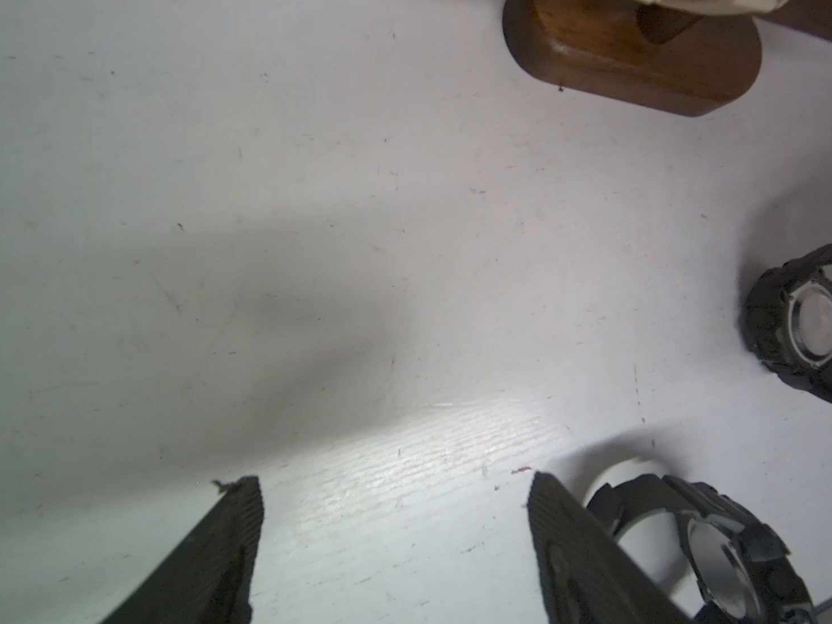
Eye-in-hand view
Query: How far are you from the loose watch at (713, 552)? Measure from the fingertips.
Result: 0.158 meters.
